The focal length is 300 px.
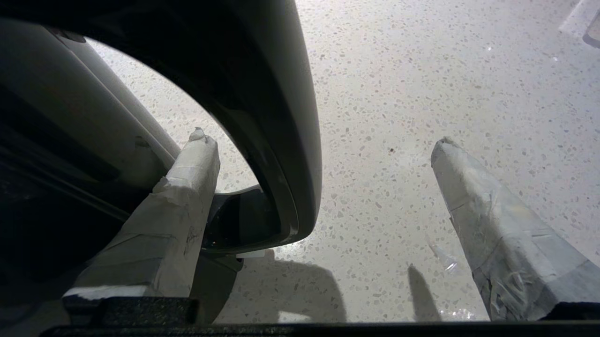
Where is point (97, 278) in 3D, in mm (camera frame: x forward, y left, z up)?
(66, 45, -24)

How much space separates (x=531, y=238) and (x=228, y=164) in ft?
0.672

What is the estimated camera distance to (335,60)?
0.282m

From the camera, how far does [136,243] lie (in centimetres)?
7.4

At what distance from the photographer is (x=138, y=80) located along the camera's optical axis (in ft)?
0.963

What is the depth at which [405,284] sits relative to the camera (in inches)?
7.76

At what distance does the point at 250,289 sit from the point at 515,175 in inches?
8.36

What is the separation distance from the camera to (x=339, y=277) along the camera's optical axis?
20.1cm

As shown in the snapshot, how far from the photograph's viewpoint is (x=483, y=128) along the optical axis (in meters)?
0.246

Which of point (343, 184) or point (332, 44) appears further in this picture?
point (332, 44)

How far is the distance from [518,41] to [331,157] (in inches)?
8.65

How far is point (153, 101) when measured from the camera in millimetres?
283

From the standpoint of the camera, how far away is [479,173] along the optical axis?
9.4 cm

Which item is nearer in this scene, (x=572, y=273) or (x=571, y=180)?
(x=572, y=273)

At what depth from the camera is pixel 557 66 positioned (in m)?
0.269

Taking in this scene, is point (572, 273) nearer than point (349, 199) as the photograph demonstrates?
Yes

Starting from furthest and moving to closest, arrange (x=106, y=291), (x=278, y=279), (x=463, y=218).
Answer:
(x=278, y=279), (x=463, y=218), (x=106, y=291)

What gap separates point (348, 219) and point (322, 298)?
2.21 inches

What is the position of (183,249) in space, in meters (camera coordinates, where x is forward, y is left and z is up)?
(0.082, 0.032, -0.022)

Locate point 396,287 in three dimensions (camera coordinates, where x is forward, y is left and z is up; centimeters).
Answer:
(19.7, -6.2, -7.7)

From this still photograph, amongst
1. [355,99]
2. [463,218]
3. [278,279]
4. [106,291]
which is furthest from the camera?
[355,99]

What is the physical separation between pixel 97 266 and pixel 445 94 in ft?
0.898

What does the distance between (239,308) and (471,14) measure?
34.3cm
